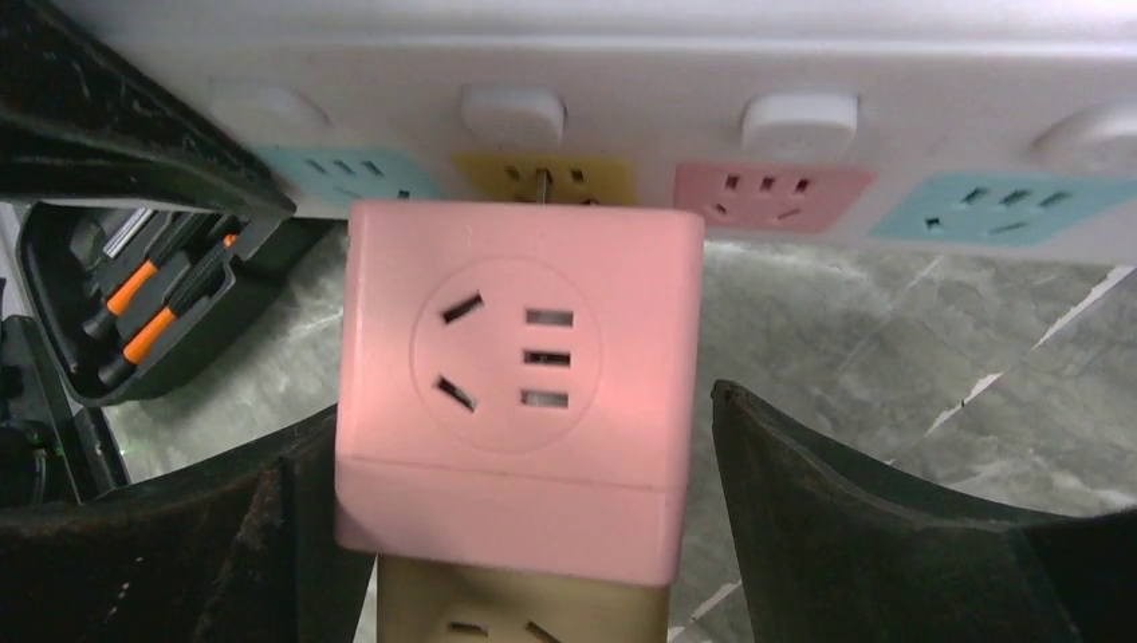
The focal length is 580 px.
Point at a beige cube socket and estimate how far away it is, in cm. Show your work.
Pixel: (448, 603)
Opposite edges: (377, 600), (667, 600)
Apparent size = 667 - 377 = 290 px
True size ≈ 5.1 cm
Depth = focal length * true size / apparent size = 580 * 5.1 / 290 = 10.2 cm
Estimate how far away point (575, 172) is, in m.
0.102
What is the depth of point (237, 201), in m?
0.120
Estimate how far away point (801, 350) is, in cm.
19.3
